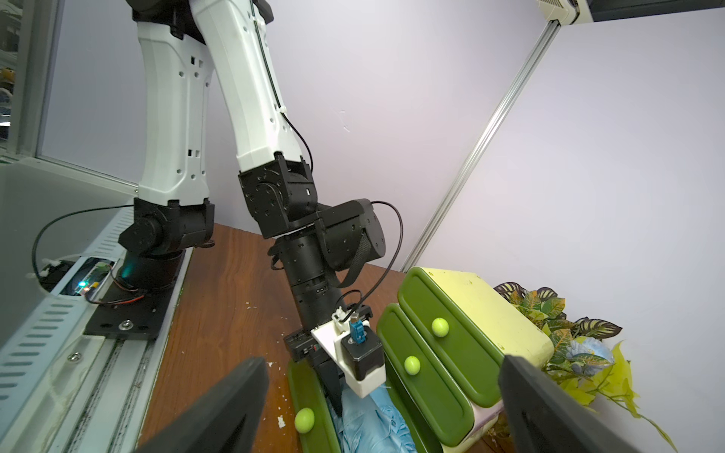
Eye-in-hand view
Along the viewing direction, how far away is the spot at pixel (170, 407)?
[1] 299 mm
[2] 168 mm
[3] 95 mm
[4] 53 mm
1
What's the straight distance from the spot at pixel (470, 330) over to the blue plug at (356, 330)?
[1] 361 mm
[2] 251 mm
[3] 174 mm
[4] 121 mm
3
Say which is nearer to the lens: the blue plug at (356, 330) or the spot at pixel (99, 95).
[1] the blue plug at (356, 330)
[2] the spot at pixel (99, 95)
1
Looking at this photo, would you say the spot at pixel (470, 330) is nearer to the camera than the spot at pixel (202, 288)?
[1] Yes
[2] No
1
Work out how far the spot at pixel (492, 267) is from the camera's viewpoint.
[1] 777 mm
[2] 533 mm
1
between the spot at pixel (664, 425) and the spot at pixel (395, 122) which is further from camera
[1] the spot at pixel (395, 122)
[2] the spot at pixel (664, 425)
1
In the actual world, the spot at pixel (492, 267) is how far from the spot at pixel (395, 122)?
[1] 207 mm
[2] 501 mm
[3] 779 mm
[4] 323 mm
2
